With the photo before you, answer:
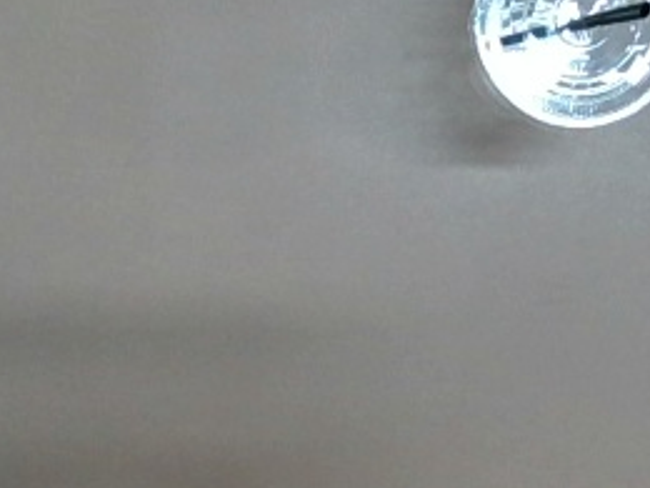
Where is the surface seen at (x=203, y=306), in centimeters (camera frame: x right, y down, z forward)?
(-7.5, 4.0, 60.3)

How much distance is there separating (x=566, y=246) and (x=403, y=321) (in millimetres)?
108

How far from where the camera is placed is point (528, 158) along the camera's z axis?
1.935ft

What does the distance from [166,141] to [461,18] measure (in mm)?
189

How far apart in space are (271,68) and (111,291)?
16.7cm

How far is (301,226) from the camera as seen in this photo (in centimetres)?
59.8

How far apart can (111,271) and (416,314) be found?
0.190 meters

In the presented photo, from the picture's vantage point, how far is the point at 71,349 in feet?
1.997

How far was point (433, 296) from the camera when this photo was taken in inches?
23.49

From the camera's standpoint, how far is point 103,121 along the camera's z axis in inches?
23.61

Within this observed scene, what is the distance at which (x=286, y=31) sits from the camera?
592 millimetres

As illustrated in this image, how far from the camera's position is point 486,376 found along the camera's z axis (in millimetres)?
598

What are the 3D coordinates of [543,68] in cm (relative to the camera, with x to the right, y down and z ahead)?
(10.3, -8.1, 47.1)

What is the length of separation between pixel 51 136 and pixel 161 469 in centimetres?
21.7

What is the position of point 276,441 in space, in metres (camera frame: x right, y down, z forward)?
(-0.031, 0.126, 0.606)

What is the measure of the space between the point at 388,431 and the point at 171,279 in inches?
6.53

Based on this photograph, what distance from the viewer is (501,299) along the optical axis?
59.5 centimetres

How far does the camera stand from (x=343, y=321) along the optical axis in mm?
600
